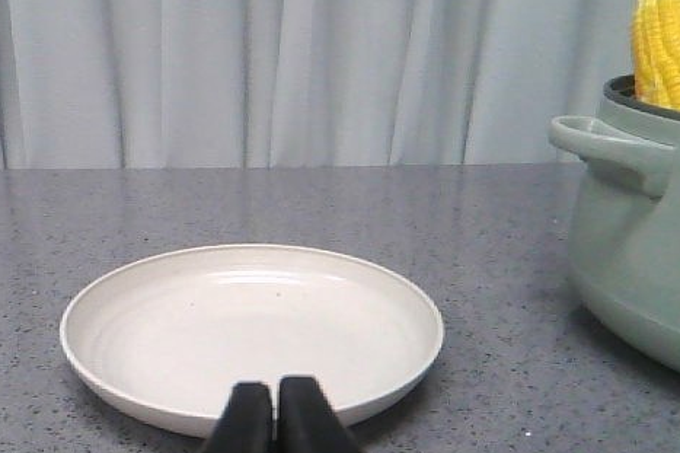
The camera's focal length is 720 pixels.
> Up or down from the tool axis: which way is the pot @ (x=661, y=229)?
down
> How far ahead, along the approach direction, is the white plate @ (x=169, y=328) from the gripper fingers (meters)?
0.258 m
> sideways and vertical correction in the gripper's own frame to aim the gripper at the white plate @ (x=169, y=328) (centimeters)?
left by 5.4 cm; down by 11.9 cm
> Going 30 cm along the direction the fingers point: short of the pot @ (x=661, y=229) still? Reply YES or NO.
NO
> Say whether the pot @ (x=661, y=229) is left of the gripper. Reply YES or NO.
NO
